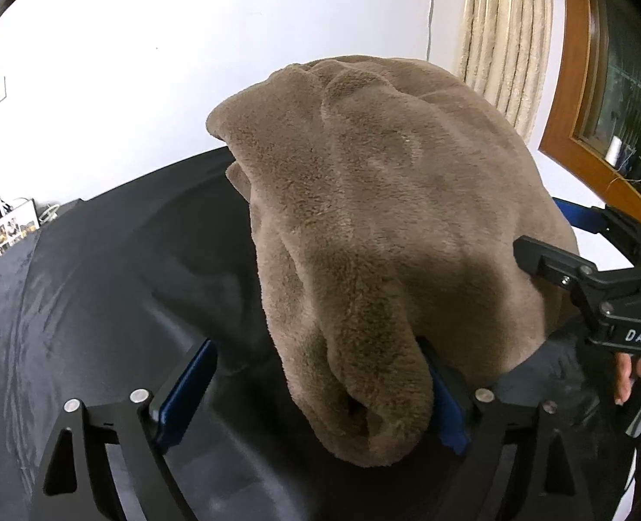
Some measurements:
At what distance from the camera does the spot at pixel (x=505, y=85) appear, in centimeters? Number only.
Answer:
70.6
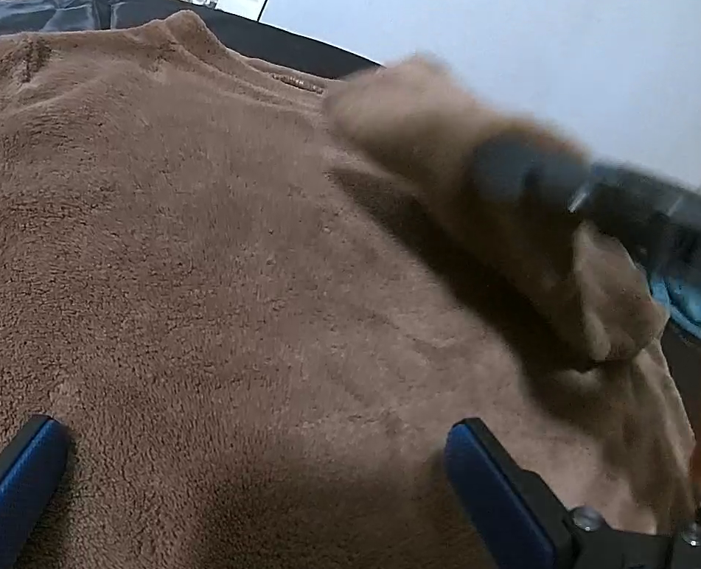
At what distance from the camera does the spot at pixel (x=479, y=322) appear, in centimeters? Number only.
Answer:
21.6
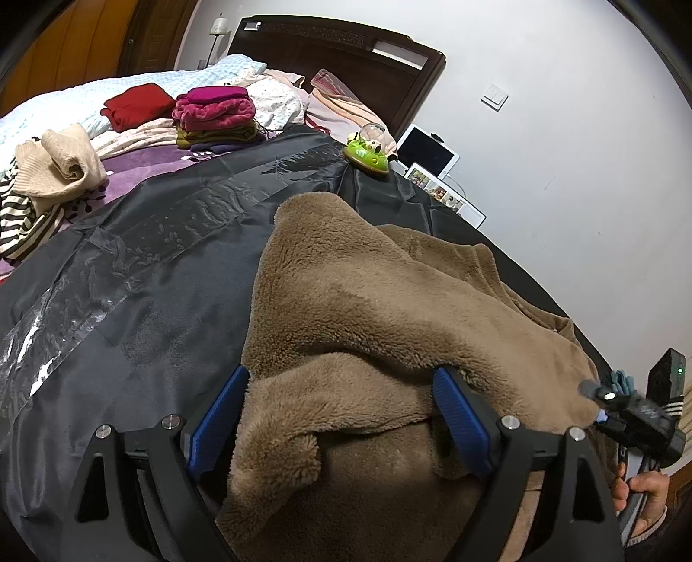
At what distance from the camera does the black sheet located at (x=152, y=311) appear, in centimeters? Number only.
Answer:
11.2
